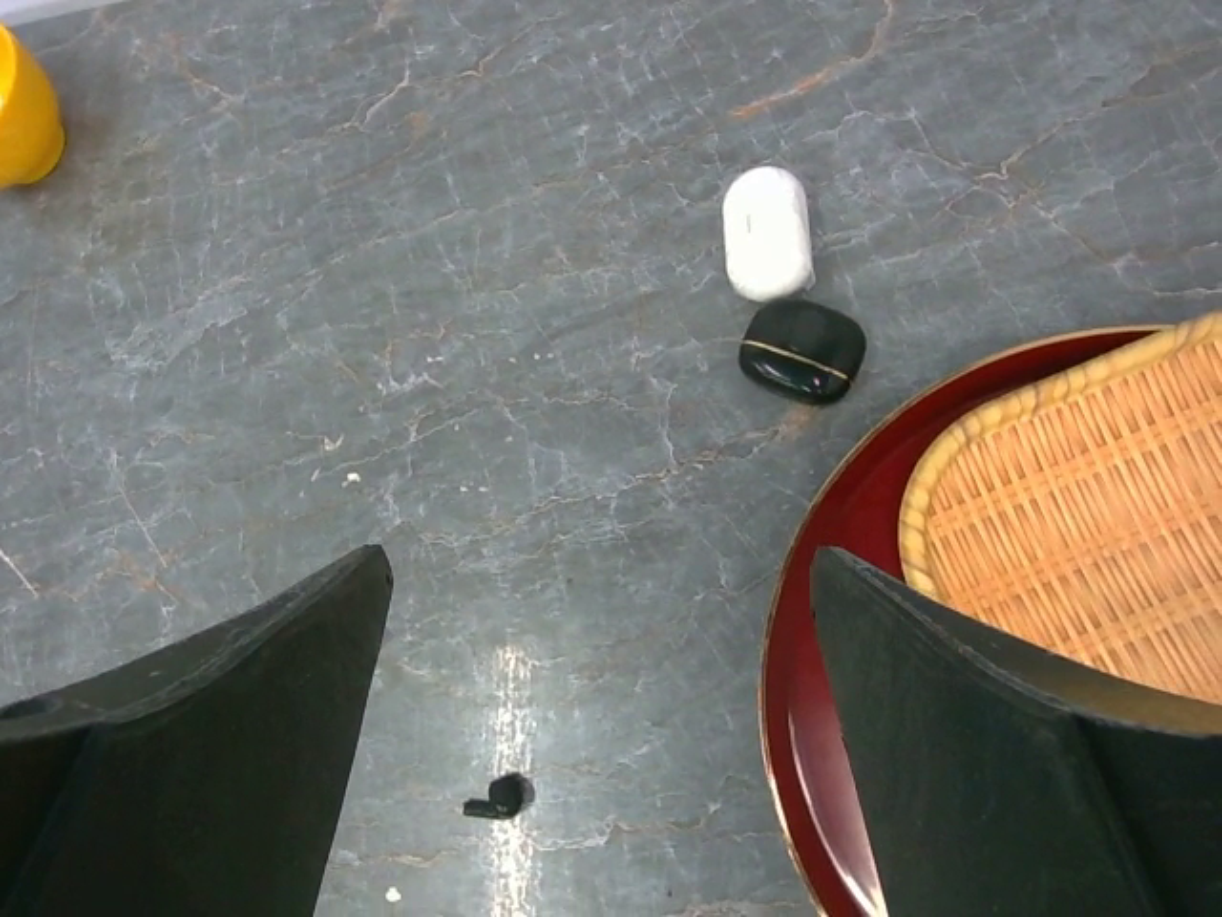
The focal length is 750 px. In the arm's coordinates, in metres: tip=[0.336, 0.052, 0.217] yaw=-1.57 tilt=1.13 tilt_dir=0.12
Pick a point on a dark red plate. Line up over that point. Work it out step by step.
Dark red plate: pixel (854, 511)
Where the gripper would land: (708, 613)
Offset right in the picture ~ 0.066 m
Offset up in the picture ~ 0.042 m
Picture right, in the arm's axes = (cos(yaw), sin(yaw)) = (cos(-1.57), sin(-1.57)) = (0.001, -1.000)
Picture up, in the arm's axes = (-sin(yaw), cos(yaw)) = (1.000, 0.001)
Move = offset right * picture right + offset up * picture up = 0.066 * (0.001, -1.000) + 0.042 * (1.000, 0.001) = (0.042, -0.066) m
New position = tip + move = (0.336, 0.052) + (0.042, -0.066) = (0.378, -0.014) m
Distance to move = sqrt(0.042**2 + (-0.066)**2) = 0.078 m
Lined up before moving (within 0.02 m)? 0.078 >= 0.02, so no
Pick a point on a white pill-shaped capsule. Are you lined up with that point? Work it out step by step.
White pill-shaped capsule: pixel (770, 262)
Where the gripper would land: (708, 613)
Offset right in the picture ~ 0.038 m
Offset up in the picture ~ 0.157 m
Picture right, in the arm's axes = (cos(yaw), sin(yaw)) = (cos(-1.57), sin(-1.57)) = (0.001, -1.000)
Picture up, in the arm's axes = (-sin(yaw), cos(yaw)) = (1.000, 0.001)
Move = offset right * picture right + offset up * picture up = 0.038 * (0.001, -1.000) + 0.157 * (1.000, 0.001) = (0.157, -0.038) m
New position = tip + move = (0.336, 0.052) + (0.157, -0.038) = (0.493, 0.014) m
Distance to move = sqrt(0.157**2 + (-0.038)**2) = 0.162 m
Lined up (within 0.02 m)? 0.162 >= 0.02, so no
